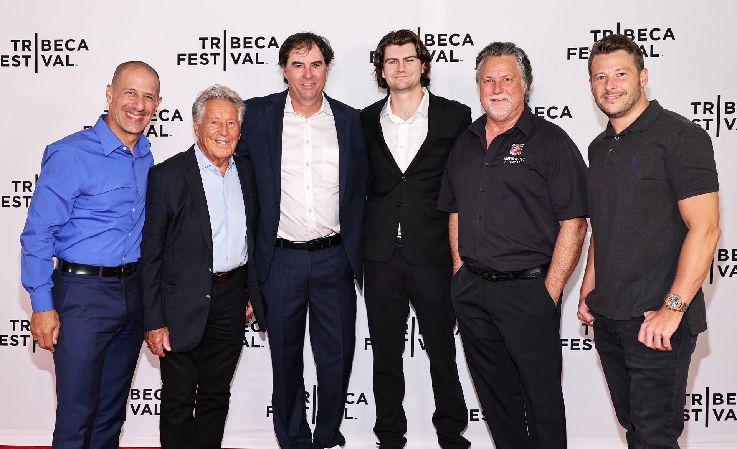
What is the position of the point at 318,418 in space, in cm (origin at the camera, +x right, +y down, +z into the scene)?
(-28, 108, 299)

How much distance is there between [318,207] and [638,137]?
4.87ft

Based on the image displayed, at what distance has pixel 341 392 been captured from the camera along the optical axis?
2.91 metres

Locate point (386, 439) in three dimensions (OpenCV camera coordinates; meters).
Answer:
(0.10, 1.19, 2.97)

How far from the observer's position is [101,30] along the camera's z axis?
3.29 metres

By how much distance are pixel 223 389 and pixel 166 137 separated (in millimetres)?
1654

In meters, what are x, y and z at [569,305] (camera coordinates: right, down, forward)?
(1.24, 0.50, 3.33)

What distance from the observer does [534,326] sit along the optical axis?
7.75ft

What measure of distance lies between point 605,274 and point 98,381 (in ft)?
6.99

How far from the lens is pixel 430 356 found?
2.86m

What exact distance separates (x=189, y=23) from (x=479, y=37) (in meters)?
1.76

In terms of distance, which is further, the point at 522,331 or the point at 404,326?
the point at 404,326

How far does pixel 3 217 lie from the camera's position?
339 cm

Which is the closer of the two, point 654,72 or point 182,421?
point 182,421

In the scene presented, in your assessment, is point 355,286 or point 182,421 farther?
point 355,286

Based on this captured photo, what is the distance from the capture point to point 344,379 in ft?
9.57

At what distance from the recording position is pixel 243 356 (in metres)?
3.42

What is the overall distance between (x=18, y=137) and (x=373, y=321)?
2.50 metres

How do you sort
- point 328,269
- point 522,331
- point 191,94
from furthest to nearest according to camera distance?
1. point 191,94
2. point 328,269
3. point 522,331

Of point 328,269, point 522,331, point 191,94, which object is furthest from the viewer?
point 191,94

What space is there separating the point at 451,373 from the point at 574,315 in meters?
1.00

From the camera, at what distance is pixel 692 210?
6.09ft

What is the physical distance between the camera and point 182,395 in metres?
2.44
